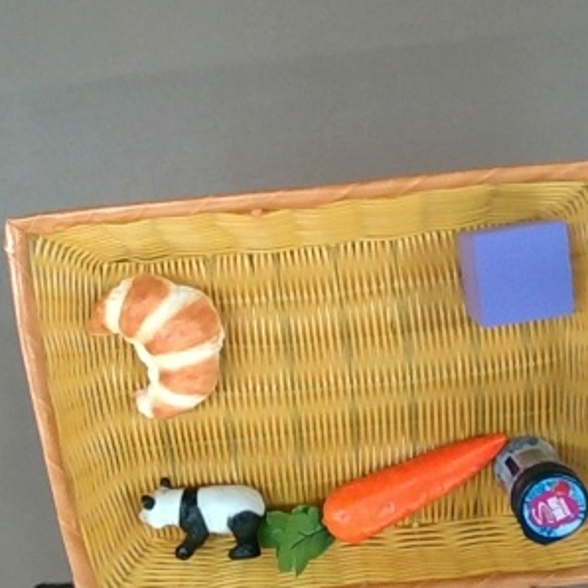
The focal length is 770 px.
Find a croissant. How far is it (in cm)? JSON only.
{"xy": [170, 320], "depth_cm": 50.9}
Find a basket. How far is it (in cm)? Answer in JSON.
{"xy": [358, 366], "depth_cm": 56.2}
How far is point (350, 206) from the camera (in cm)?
50.1
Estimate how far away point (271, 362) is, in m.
0.56
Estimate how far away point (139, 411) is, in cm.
56.1
